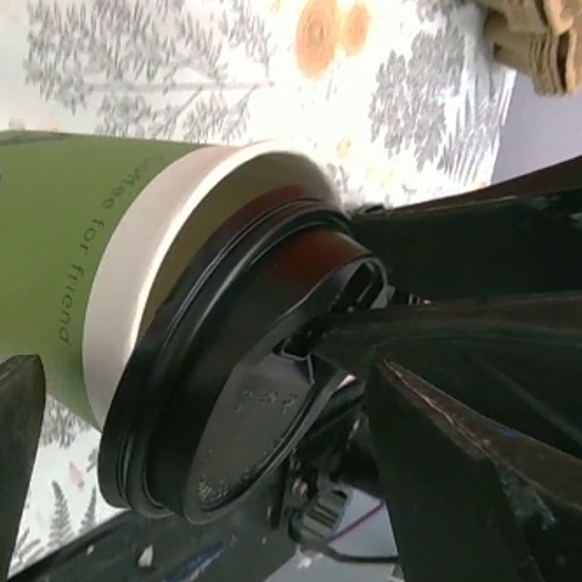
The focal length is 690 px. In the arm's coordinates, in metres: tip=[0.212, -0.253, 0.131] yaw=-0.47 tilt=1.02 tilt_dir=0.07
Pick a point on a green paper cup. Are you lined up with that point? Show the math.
Green paper cup: at (48, 242)
Where the gripper would land if it went straight down: (205, 375)
Error right in the picture ≈ -0.009 m
Error up in the picture ≈ 0.026 m
Picture right, in the arm's axes = (cos(yaw), sin(yaw)) = (cos(-0.47), sin(-0.47)) = (0.892, -0.453)
Picture up, in the arm's axes = (-sin(yaw), cos(yaw)) = (0.453, 0.892)
Move = error right × picture right + error up × picture up = -0.009 × (0.892, -0.453) + 0.026 × (0.453, 0.892) = (0.004, 0.027) m
New position = tip + move = (0.212, -0.253) + (0.004, 0.027) = (0.216, -0.226) m
Distance to move = √(0.004² + 0.027²) = 0.027 m
Lined up (within 0.02 m)? 0.027 ≥ 0.02, so no
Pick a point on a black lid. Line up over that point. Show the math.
Black lid: at (222, 383)
Where the gripper would land if it went straight down: (205, 375)
Error right in the picture ≈ -0.008 m (measured parallel to the ground, though from here the point appears right of the landing spot)
Error up in the picture ≈ 0.005 m
Picture right, in the arm's axes = (cos(yaw), sin(yaw)) = (cos(-0.47), sin(-0.47)) = (0.892, -0.453)
Picture up, in the arm's axes = (-sin(yaw), cos(yaw)) = (0.453, 0.892)
Move = error right × picture right + error up × picture up = -0.008 × (0.892, -0.453) + 0.005 × (0.453, 0.892) = (-0.005, 0.008) m
New position = tip + move = (0.212, -0.253) + (-0.005, 0.008) = (0.207, -0.245) m
Distance to move = √((-0.005)² + 0.008²) = 0.009 m
Lined up before the move (within 0.02 m)? 0.009 < 0.02, so yes
